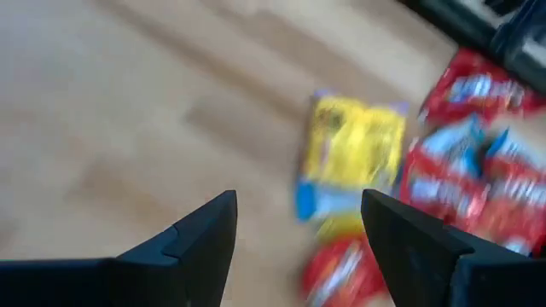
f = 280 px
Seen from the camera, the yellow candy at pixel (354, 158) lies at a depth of 0.224 m.
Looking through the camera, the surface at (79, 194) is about 0.217 m away.
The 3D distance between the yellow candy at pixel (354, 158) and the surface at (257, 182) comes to 0.082 m.
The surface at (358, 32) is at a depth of 0.238 m.
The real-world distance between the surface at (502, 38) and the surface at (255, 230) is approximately 0.260 m.
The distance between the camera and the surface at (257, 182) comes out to 0.232 m.
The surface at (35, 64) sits 0.210 m from the camera.
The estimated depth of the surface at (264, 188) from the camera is 0.233 m.
